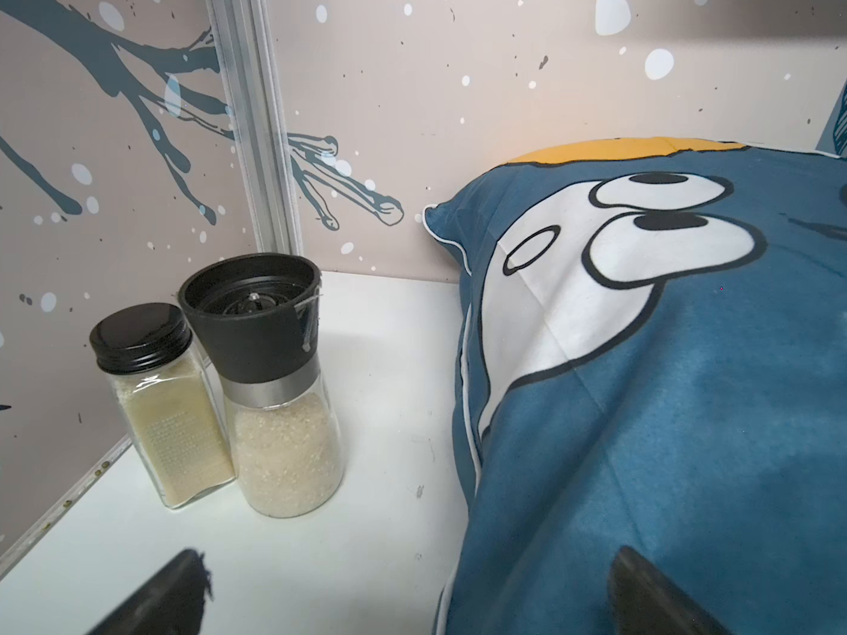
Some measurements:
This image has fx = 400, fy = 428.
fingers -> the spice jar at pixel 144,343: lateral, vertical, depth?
left 119 millimetres, up 2 millimetres and forward 102 millimetres

